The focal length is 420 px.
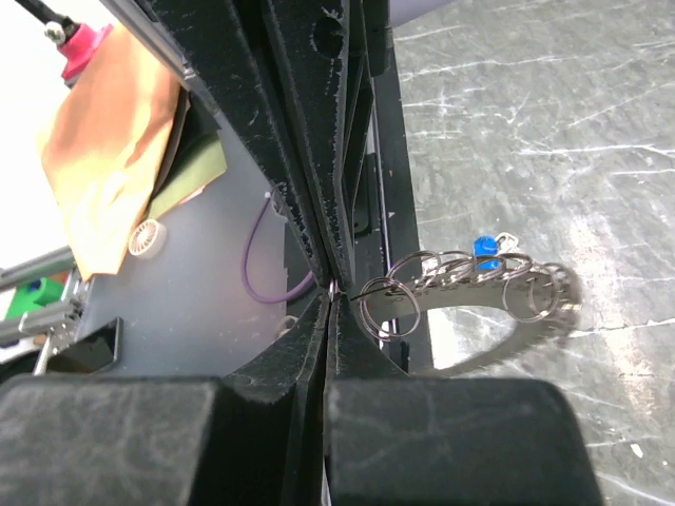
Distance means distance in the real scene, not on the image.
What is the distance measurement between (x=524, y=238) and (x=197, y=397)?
39.5cm

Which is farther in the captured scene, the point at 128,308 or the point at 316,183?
the point at 128,308

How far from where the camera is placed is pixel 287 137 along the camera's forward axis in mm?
115

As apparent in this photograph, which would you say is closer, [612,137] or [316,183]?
[316,183]

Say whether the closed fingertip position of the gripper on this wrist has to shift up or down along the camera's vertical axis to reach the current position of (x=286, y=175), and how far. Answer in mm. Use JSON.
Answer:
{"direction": "up", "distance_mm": 40}

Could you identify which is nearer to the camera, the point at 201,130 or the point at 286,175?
the point at 286,175

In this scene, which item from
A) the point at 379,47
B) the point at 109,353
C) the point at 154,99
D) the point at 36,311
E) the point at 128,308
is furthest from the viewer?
the point at 154,99

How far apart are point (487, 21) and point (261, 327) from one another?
48.7 centimetres

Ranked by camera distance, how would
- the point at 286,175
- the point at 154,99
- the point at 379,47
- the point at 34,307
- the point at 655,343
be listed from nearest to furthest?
1. the point at 286,175
2. the point at 379,47
3. the point at 655,343
4. the point at 34,307
5. the point at 154,99

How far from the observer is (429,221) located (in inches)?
17.35

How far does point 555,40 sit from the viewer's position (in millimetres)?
477

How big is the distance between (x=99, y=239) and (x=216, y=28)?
653 millimetres

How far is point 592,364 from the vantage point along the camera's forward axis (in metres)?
0.315

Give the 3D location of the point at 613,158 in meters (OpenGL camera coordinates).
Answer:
(0.249, 0.086, -0.381)

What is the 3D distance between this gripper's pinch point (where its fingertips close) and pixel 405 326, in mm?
265

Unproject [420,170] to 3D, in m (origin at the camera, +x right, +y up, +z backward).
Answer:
(0.086, 0.093, -0.479)

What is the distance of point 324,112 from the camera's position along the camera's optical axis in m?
0.110

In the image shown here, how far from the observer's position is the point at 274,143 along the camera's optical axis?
4.49 inches

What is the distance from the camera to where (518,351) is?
0.342 meters

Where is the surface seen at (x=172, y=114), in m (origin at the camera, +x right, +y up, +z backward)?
(-0.320, 0.252, -0.763)

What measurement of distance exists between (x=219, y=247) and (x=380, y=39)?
0.467 meters

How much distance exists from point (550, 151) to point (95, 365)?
2.035 ft

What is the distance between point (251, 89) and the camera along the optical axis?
0.346 ft

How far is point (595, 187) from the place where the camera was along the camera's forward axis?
0.377m

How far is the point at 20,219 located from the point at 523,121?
973 mm

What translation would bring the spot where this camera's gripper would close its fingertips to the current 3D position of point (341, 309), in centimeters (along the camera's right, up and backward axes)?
(0.4, 0.1, 2.4)

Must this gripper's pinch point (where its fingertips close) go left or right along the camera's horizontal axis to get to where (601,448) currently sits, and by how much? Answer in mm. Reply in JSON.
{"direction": "right", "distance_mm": 186}
